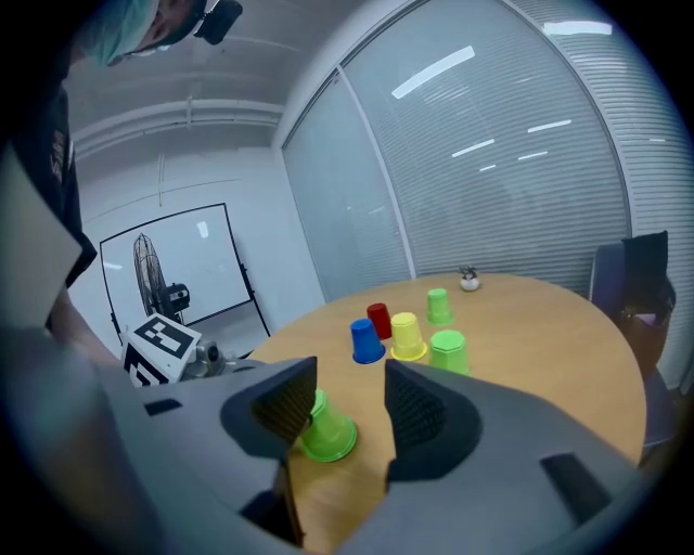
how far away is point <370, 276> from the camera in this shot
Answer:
Roughly 115.5 centimeters
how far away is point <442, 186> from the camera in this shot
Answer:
Roughly 64.3 centimeters
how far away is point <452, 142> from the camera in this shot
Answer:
Roughly 52.9 centimeters
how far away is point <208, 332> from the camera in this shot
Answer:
Roughly 120.4 centimeters
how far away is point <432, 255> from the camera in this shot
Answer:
Roughly 79.5 centimeters
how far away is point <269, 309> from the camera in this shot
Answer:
Roughly 154.7 centimeters
